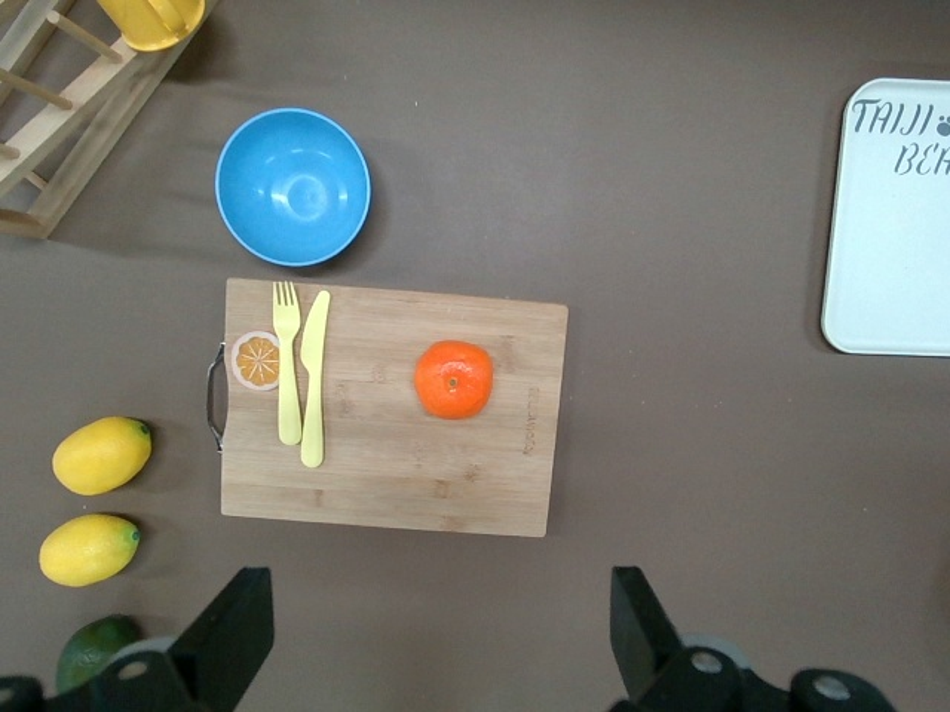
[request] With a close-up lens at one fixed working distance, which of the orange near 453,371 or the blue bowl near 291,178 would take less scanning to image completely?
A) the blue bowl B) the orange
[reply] B)
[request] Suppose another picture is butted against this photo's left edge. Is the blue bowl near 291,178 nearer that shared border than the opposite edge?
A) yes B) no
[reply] A)
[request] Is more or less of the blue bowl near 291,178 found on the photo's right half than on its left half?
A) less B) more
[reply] A)
